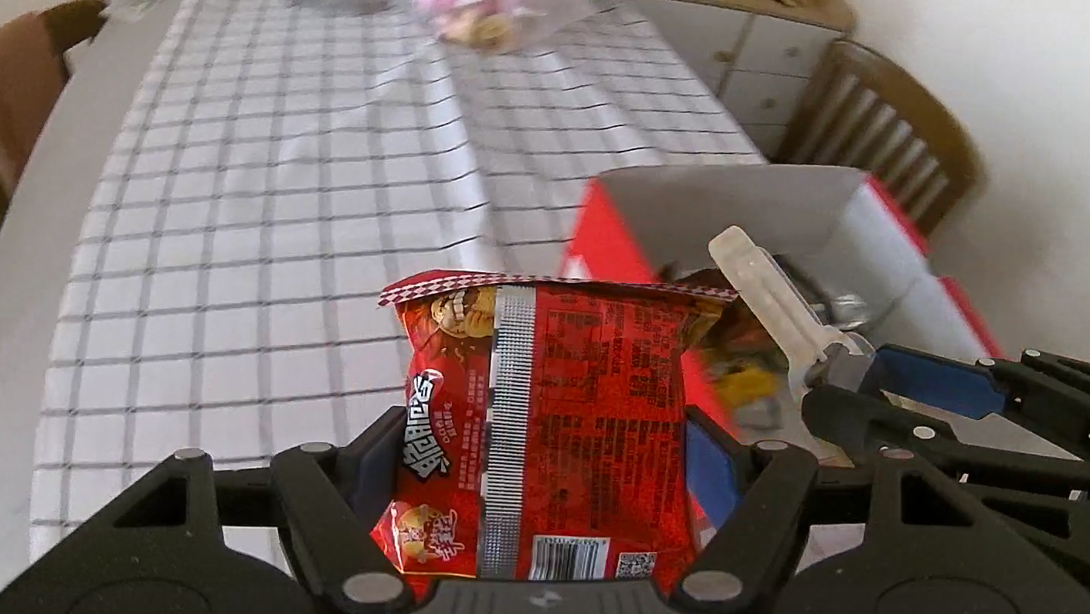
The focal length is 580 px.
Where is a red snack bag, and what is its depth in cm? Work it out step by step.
Position in the image: (550, 428)
Opposite edges: (407, 424), (685, 434)
Apparent size = sqrt((685 - 407)**2 + (434 - 424)**2) = 278 px
True size ~ 6.6 cm
Depth = focal length * true size / apparent size = 580 * 6.6 / 278 = 13.8 cm
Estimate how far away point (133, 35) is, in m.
0.56
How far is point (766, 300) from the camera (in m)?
0.20
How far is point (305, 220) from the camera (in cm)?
42.2
